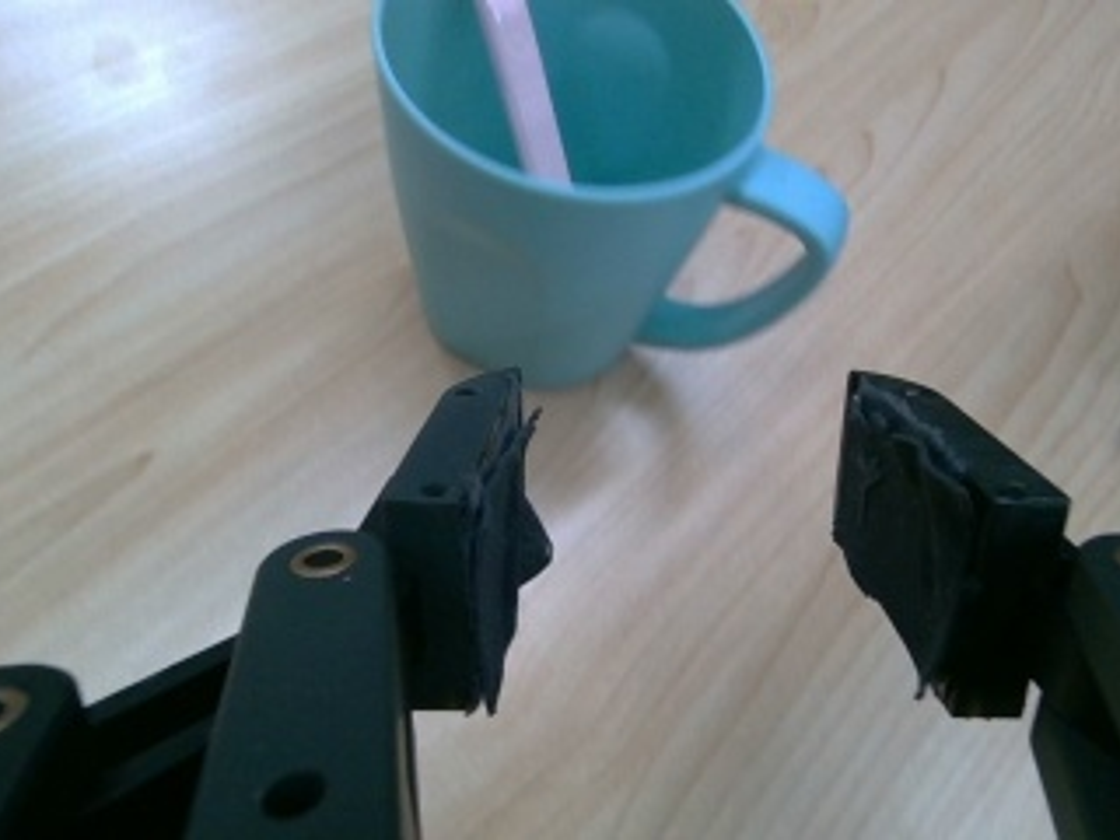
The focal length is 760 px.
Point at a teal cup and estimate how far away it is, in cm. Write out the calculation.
Location: (551, 257)
Opposite edges: (397, 194), (838, 194)
Span in pixels = 838 - 397 = 441 px
True span ≈ 10.3 cm
Distance from the camera = focal length * true span / span in pixels = 760 * 10.3 / 441 = 17.8 cm
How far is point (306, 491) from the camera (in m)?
0.213
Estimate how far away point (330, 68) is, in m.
0.280
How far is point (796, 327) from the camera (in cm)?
27.1
